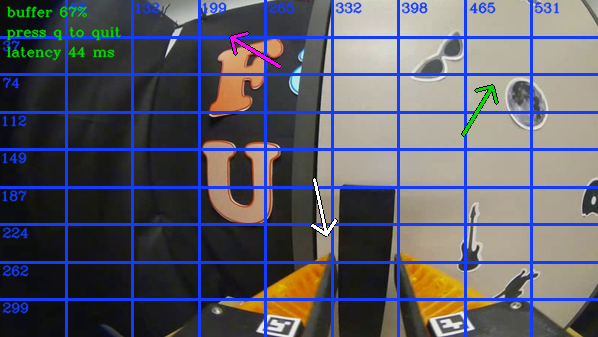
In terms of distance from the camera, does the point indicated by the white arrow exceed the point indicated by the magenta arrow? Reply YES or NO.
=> NO
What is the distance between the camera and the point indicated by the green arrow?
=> 5.1 inches
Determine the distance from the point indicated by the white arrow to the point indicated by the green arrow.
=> 7.1 inches
